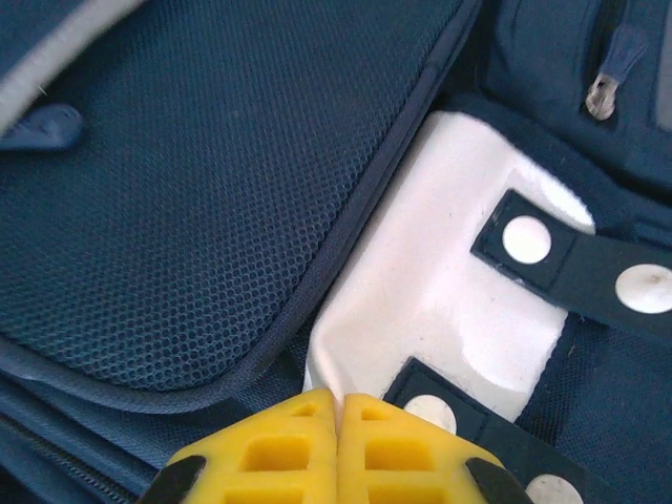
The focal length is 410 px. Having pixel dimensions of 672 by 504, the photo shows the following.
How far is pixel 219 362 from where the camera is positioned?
8.8cm

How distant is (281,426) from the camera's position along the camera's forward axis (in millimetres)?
73

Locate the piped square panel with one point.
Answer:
(210, 180)

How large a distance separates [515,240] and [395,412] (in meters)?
0.07

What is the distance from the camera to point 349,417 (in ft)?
0.25

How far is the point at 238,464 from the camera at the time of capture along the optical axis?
63 mm

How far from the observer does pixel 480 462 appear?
0.06 meters

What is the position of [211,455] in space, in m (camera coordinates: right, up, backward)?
(-0.019, -0.031, -0.064)

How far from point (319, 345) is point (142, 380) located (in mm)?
40

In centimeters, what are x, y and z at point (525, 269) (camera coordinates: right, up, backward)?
(5.5, -0.4, -12.0)

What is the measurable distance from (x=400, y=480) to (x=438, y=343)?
63 millimetres

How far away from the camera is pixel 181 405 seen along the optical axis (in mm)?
85

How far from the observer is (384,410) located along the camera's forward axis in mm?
80

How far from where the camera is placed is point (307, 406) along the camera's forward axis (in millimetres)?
82
